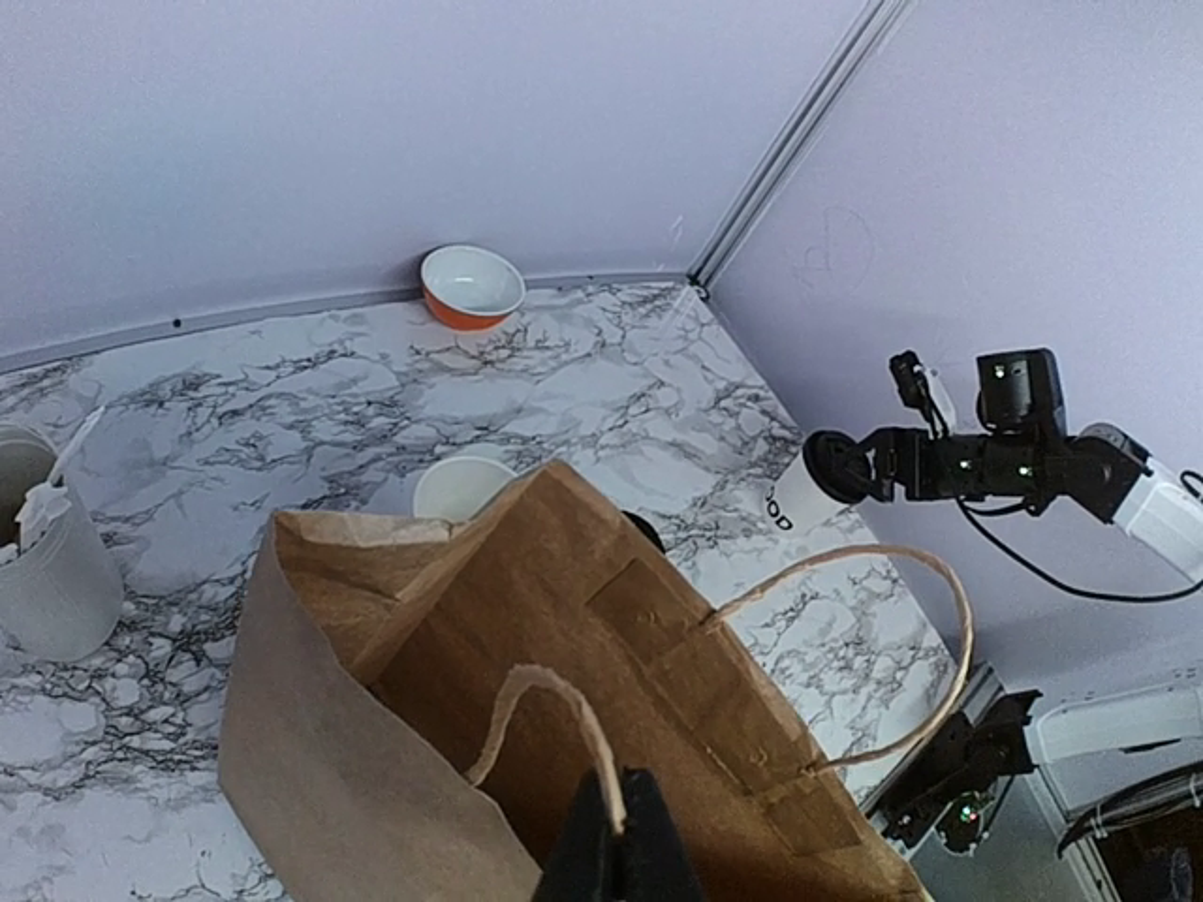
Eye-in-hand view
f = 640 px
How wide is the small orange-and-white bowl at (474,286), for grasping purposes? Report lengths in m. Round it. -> approx. 0.11 m
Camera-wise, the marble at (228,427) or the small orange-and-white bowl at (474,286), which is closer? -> the marble
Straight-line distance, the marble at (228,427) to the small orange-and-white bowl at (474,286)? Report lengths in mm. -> approx. 322 mm
